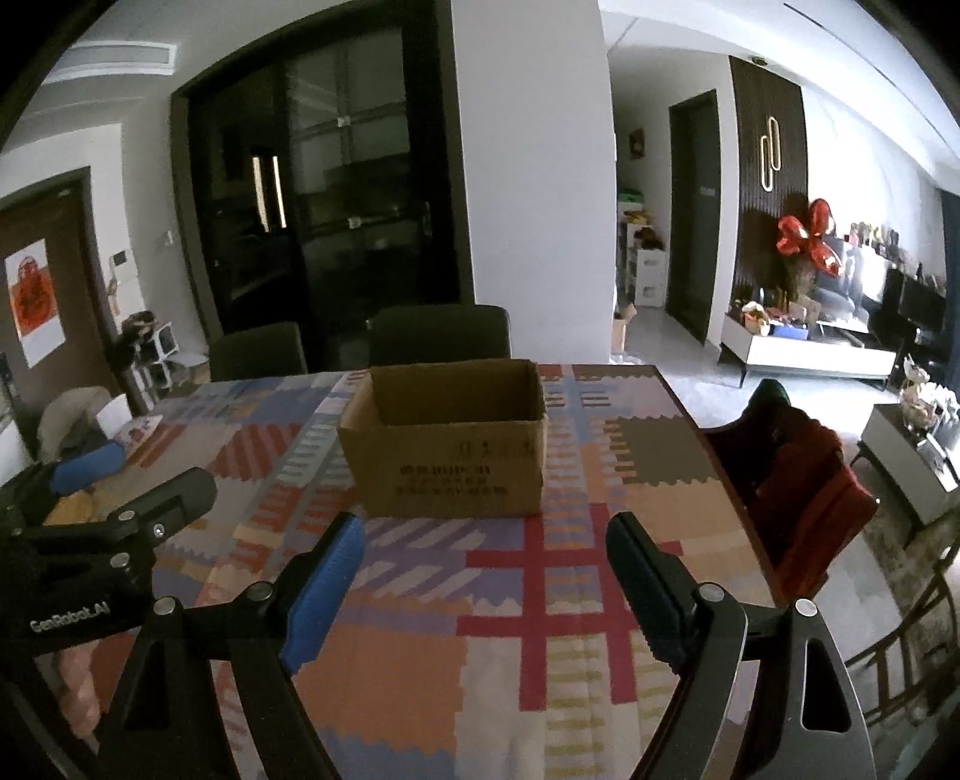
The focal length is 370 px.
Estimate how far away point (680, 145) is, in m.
2.316
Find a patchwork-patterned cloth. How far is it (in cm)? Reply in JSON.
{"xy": [485, 648], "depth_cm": 31.3}
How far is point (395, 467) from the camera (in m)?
0.412
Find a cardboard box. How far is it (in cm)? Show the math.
Pixel: (435, 440)
Edges: (340, 444), (544, 436)
Apparent size = sqrt((544 - 340)^2 + (444 - 436)^2) = 204 px
Physical size ≈ 22.6 cm
Depth = focal length * physical size / apparent size = 370 * 22.6 / 204 = 41.0 cm
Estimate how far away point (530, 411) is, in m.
0.525
